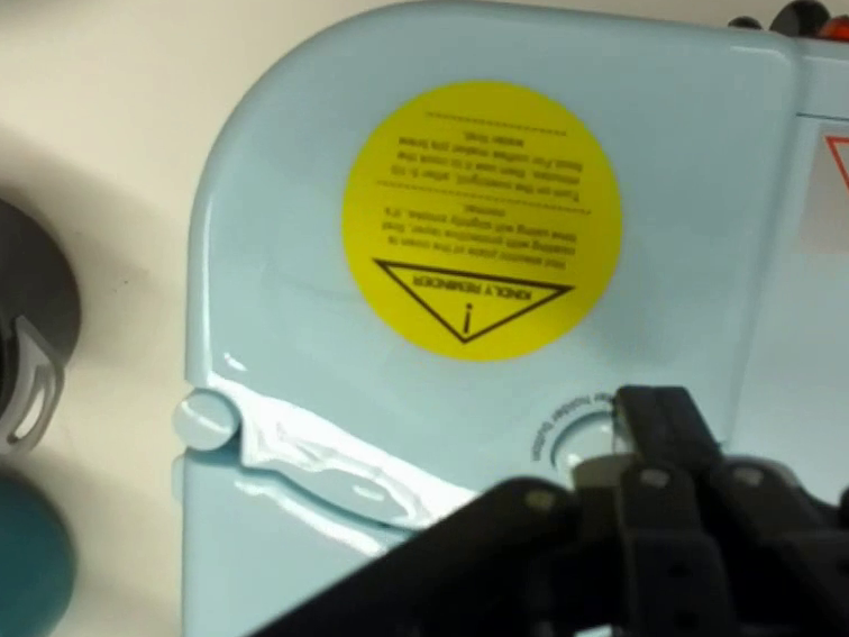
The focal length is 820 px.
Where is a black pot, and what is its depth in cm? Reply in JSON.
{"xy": [28, 256], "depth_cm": 36.1}
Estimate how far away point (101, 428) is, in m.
0.42
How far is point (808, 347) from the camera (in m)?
0.21
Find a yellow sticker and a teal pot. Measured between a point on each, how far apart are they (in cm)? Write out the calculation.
Yellow sticker: at (483, 211), depth ≈ 19.1 cm
Teal pot: at (17, 548), depth ≈ 40.6 cm
Difference in the image plane ≈ 26.8 cm
Depth difference = 40.6 - 19.1 = 21.5 cm
Total distance = √(difference in the image plane² + depth difference²) = √(26.8² + 21.5²) = 34.4 cm
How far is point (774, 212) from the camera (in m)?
0.20
